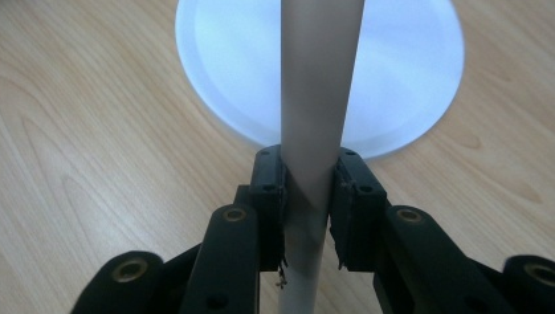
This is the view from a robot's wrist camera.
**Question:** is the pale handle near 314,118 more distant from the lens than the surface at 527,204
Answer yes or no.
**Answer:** no

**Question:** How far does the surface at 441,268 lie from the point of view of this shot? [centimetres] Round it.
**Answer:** 6cm

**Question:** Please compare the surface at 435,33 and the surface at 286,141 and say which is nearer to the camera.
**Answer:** the surface at 286,141

